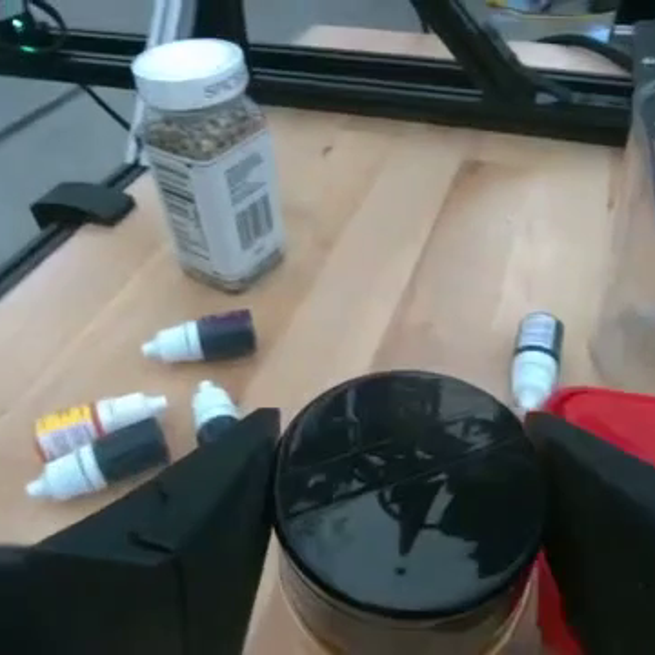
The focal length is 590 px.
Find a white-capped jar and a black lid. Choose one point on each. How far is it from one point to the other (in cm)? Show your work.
White-capped jar: pixel (208, 164), depth ≈ 25.3 cm
Black lid: pixel (406, 477), depth ≈ 9.1 cm
Difference in the image plane ≈ 11.8 cm
Depth difference = 25.3 - 9.1 = 16.2 cm
Distance = √(difference in the image plane² + depth difference²) = √(11.8² + 16.2²) = 20.0 cm
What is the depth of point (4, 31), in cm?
50.8
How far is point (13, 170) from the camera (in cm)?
205.0
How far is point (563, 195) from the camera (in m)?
0.352
